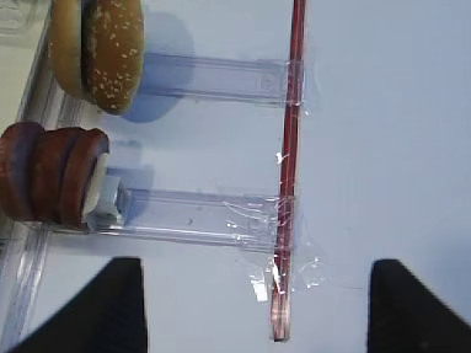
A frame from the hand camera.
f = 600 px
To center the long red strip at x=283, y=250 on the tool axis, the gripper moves 2 cm right and 15 cm down.
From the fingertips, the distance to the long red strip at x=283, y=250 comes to 29 cm.
